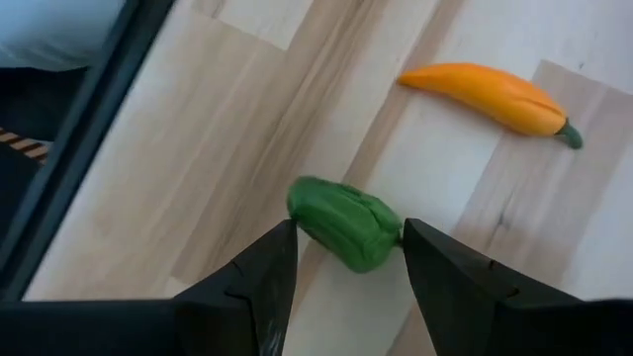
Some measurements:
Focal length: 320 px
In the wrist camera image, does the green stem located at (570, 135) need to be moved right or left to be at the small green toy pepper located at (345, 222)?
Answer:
left
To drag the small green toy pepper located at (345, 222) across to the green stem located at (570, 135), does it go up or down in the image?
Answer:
up
